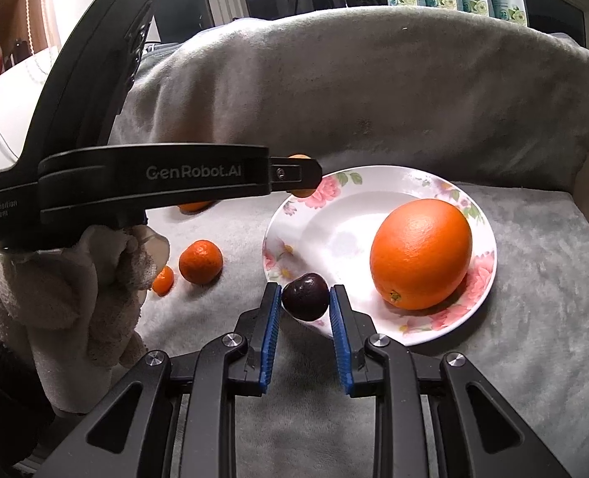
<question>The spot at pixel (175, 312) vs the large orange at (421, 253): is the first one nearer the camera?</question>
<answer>No</answer>
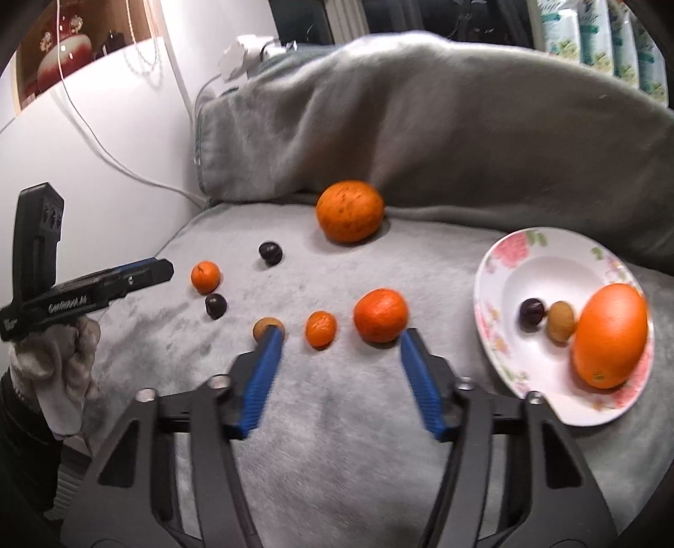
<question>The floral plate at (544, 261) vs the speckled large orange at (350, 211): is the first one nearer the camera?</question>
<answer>Yes</answer>
